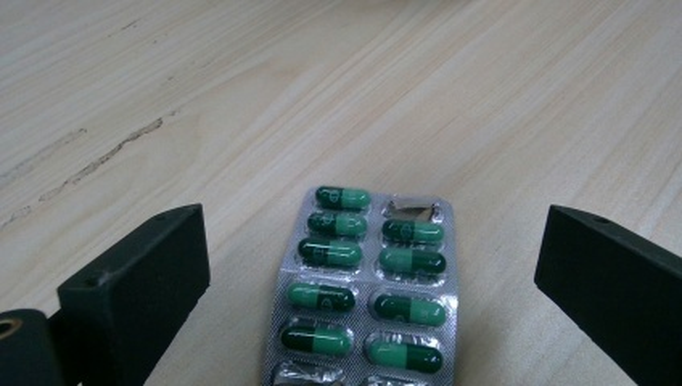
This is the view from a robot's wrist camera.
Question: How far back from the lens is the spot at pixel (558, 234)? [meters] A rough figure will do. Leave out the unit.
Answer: 0.08

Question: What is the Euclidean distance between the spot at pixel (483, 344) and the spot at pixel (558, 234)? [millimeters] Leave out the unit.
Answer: 58

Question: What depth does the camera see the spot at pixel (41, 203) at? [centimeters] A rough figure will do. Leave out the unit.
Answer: 15

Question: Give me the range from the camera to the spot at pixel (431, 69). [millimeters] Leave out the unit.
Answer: 174

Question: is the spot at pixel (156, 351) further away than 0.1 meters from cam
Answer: No

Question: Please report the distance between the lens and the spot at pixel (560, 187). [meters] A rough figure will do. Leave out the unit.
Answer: 0.14

